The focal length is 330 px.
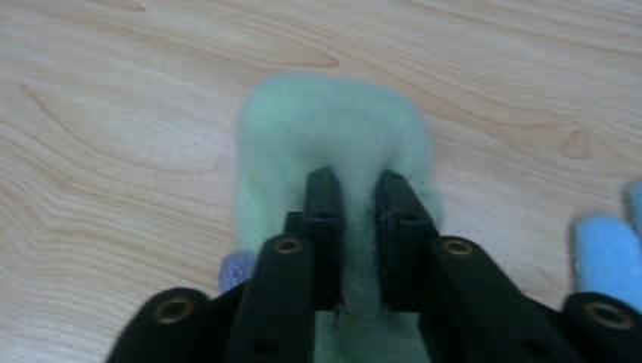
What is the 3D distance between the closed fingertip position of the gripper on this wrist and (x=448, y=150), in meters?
0.050

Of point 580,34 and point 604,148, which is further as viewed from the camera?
point 580,34

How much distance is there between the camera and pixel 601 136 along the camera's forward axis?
135 mm

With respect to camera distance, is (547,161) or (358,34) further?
(358,34)

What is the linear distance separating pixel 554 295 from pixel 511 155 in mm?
54

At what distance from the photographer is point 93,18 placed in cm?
15.4

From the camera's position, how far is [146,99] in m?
0.139

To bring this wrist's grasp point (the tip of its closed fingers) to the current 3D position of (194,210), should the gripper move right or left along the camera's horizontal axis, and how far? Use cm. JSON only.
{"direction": "left", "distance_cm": 5.5}

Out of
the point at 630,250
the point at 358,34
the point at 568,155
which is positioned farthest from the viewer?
the point at 358,34

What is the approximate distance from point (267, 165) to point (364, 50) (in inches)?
3.18

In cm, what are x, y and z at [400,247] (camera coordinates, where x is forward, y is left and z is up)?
(7.3, -1.8, -1.5)

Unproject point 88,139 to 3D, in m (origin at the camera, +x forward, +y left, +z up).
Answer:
(0.131, 0.093, 0.017)

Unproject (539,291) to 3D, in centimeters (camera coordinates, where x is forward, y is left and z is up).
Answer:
(11.2, -7.5, -3.8)

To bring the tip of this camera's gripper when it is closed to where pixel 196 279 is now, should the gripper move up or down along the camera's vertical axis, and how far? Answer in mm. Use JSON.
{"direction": "down", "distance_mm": 27}

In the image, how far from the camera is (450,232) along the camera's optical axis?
12.0 cm

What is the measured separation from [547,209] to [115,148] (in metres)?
0.169

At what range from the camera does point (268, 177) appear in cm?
10.2

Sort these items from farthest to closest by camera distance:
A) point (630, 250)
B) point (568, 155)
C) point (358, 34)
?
1. point (358, 34)
2. point (568, 155)
3. point (630, 250)

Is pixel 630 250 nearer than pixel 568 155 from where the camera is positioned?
Yes

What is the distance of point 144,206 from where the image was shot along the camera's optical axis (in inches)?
4.79

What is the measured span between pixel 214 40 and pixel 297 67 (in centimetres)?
4.2

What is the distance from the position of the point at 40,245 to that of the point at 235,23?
12.0cm

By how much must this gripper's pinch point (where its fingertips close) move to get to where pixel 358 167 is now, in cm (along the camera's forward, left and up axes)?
(-1.6, -0.2, 1.1)

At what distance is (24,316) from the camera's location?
0.354ft

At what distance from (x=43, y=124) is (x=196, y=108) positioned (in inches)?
2.44

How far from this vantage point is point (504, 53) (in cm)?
15.0

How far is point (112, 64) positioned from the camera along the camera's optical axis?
14.5 centimetres
